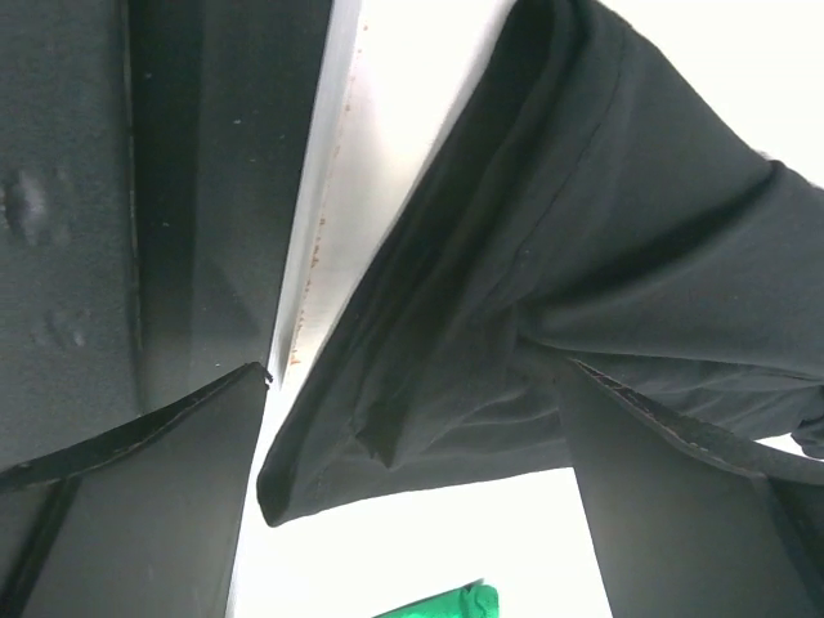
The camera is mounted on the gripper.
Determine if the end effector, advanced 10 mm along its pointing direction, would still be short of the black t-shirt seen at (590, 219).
Yes
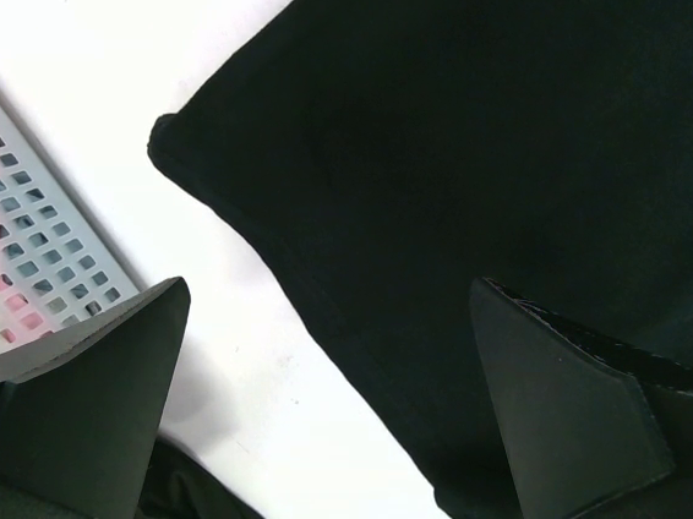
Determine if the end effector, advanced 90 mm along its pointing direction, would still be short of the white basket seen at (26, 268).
No
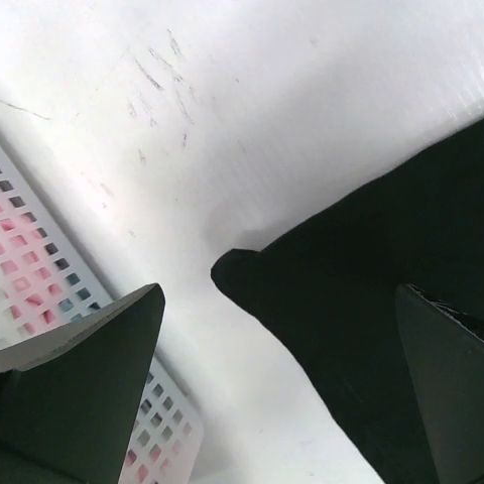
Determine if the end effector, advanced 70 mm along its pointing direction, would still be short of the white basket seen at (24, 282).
No
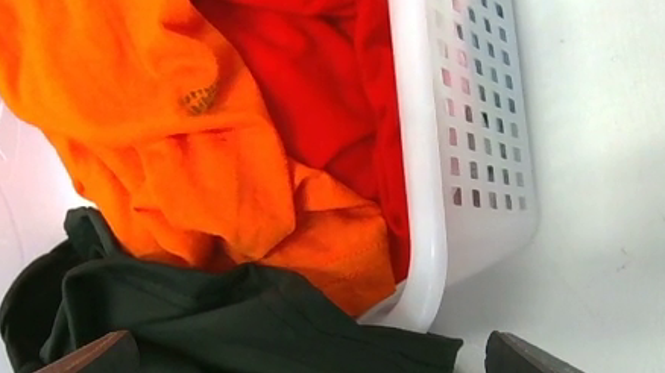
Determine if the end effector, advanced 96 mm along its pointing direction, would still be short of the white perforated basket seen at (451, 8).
Yes
